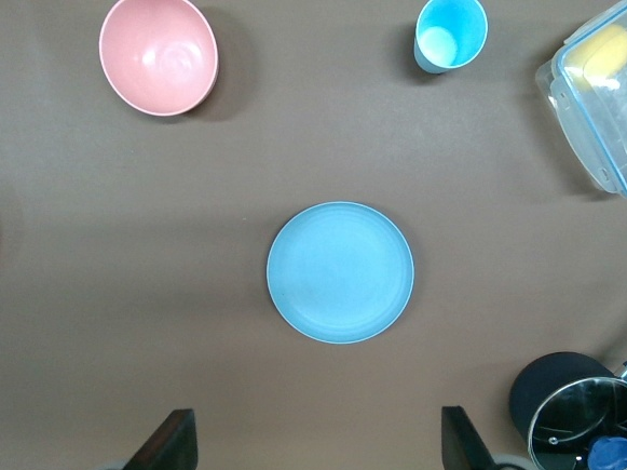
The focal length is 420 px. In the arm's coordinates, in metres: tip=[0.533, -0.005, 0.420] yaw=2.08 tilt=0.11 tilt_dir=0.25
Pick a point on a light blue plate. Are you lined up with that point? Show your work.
Light blue plate: at (339, 269)
Where the gripper would land: (345, 237)
Offset right in the image ≈ -0.009 m
Offset up in the image ≈ -0.045 m
Image right, in the arm's axes = (cos(yaw), sin(yaw)) = (cos(2.08), sin(2.08)) = (-0.487, 0.873)
Image up, in the arm's axes = (-sin(yaw), cos(yaw)) = (-0.873, -0.487)
Move = offset right × image right + offset up × image up = -0.009 × (-0.487, 0.873) + (-0.045) × (-0.873, -0.487) = (0.044, 0.014) m
Target = tip + move = (0.533, -0.005) + (0.044, 0.014) = (0.577, 0.009) m
Length of the move = √(0.044² + 0.014²) = 0.046 m
Lined up (within 0.02 m)? 0.046 ≥ 0.02, so no
